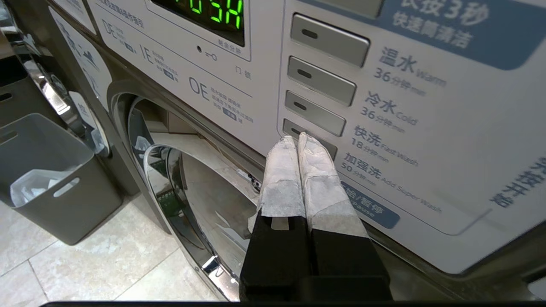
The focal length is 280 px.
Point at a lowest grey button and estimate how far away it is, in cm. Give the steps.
Position in the image: (312, 76)
Endpoints: (288, 63), (353, 96)
Apparent size = √((353 − 288)² + (96 − 63)²) = 73 px
True size ≈ 2.9 cm
Depth = focal length × true size ÷ apparent size = 280 × 2.9 ÷ 73 = 11.1 cm
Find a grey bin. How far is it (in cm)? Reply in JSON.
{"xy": [39, 146], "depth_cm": 107.3}
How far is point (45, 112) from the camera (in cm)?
117.3
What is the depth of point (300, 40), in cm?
10.3
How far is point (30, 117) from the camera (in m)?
1.02
